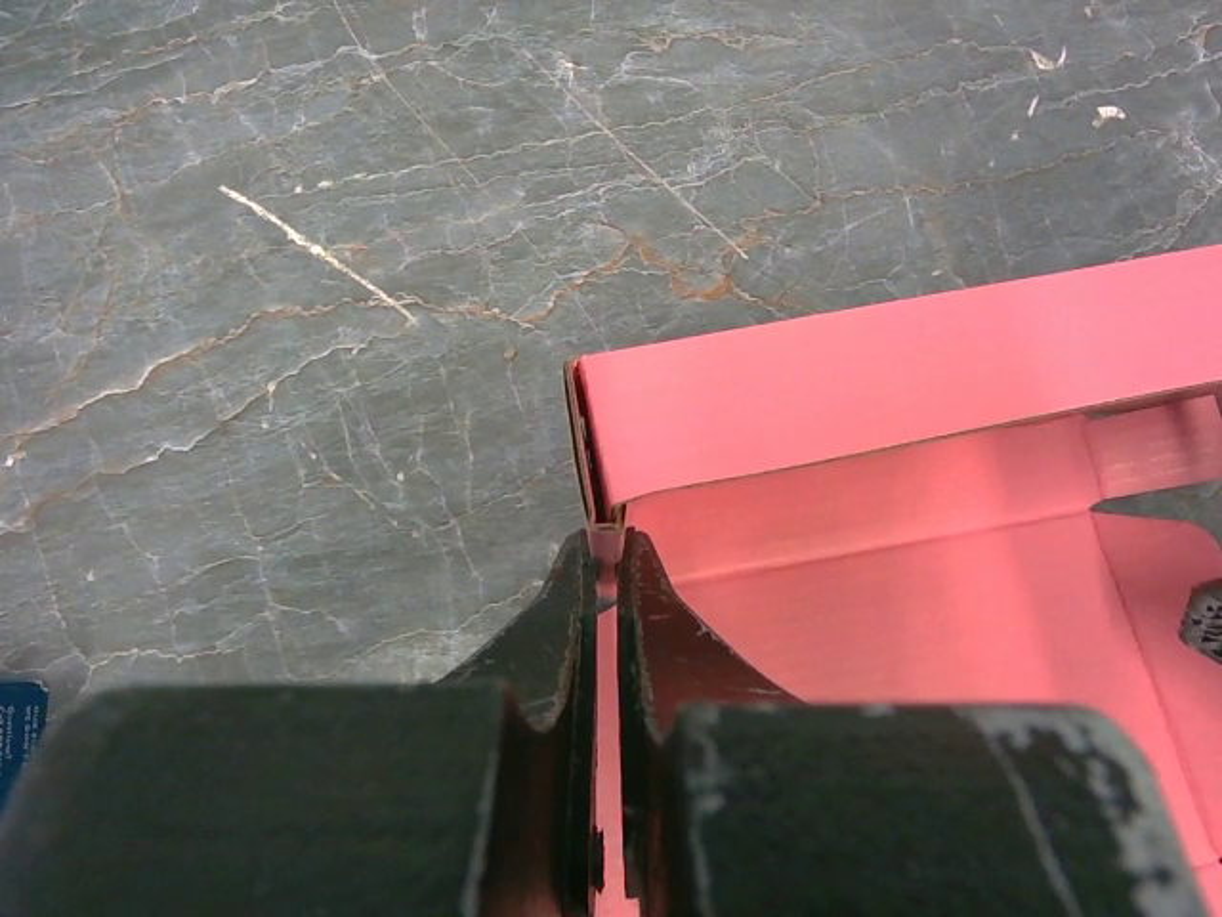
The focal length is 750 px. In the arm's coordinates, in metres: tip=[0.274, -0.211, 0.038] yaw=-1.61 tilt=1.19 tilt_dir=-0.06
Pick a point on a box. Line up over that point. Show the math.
Box: pixel (863, 486)
Where the gripper would land: (611, 558)
Offset right in the image ≈ 0.061 m
Offset up in the image ≈ 0.021 m
Image right, in the arm's axes = (cos(yaw), sin(yaw)) = (cos(-1.61), sin(-1.61)) = (-0.039, -0.999)
Image up, in the arm's axes = (-sin(yaw), cos(yaw)) = (0.999, -0.039)
Move = offset right * image right + offset up * image up = 0.061 * (-0.039, -0.999) + 0.021 * (0.999, -0.039) = (0.019, -0.062) m
New position = tip + move = (0.274, -0.211) + (0.019, -0.062) = (0.293, -0.273) m
Distance to move = sqrt(0.019^2 + (-0.062)^2) = 0.065 m
Lined up to begin with (within 0.02 m)? 0.065 >= 0.02, so no
